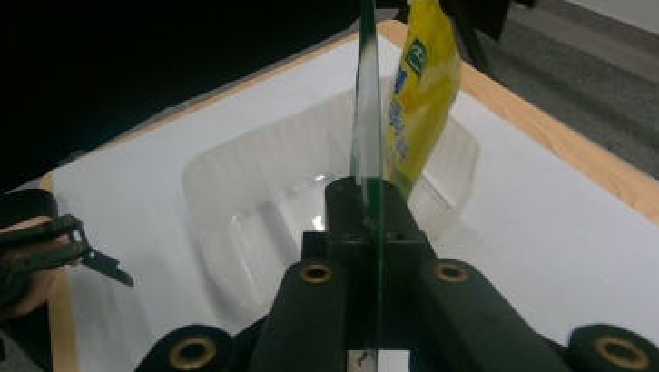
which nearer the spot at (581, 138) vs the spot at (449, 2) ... spot at (581, 138)
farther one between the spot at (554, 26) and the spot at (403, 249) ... spot at (554, 26)
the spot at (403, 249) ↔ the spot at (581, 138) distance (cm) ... 47.0
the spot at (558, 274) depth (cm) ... 33.8
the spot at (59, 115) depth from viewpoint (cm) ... 103.6
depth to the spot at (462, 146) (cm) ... 35.0
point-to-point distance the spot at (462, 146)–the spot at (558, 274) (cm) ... 13.7
